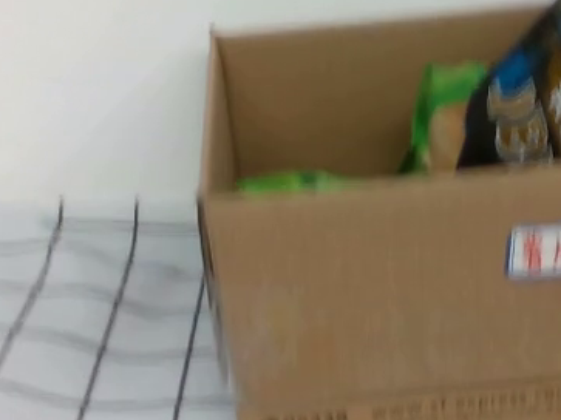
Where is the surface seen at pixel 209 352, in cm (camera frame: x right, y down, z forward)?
(-4.0, 8.0, 53.0)

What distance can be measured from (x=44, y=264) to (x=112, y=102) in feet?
0.365

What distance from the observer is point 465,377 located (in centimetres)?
42.6

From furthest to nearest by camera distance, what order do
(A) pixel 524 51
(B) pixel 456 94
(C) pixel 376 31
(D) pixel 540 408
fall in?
(C) pixel 376 31 → (B) pixel 456 94 → (D) pixel 540 408 → (A) pixel 524 51

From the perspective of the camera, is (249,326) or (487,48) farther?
(487,48)

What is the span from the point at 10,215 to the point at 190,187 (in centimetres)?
11.9

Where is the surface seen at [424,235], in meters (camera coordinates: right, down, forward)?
(0.060, 0.011, 0.384)

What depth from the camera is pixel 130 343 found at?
54.2 centimetres

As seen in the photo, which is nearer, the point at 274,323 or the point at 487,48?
the point at 274,323

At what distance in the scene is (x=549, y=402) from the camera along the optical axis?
437 millimetres

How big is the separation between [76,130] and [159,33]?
0.289 feet

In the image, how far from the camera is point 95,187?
0.636m

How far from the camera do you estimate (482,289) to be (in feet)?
1.310

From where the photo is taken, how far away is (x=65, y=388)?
1.678 feet

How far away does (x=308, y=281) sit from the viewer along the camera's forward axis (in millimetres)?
393

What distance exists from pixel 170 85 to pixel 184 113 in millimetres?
21

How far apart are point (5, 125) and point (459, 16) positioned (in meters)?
0.297

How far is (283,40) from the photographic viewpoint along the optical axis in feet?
1.816

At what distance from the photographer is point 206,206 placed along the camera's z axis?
374 mm

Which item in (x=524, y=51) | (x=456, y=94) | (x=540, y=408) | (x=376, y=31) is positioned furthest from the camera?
(x=376, y=31)

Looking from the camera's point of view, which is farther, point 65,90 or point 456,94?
point 65,90

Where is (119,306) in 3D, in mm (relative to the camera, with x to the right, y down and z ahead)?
(-96, 58, 568)

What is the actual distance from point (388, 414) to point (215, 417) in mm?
96
